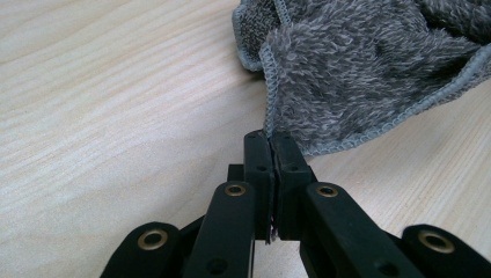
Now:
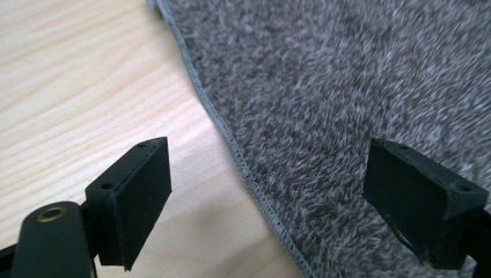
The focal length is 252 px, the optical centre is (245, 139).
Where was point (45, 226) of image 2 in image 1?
on the gripper
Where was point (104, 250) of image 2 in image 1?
on the gripper
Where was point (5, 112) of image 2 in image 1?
out of view
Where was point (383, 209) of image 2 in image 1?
on the gripper
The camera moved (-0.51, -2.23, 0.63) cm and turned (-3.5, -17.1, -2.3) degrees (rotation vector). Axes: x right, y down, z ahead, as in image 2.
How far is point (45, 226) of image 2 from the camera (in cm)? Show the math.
In image 1: it moves with the camera, so can't triangulate
Depth ≈ 5.8 cm
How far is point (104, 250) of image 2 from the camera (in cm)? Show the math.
In image 1: it moves with the camera, so can't triangulate
Depth ≈ 6.6 cm
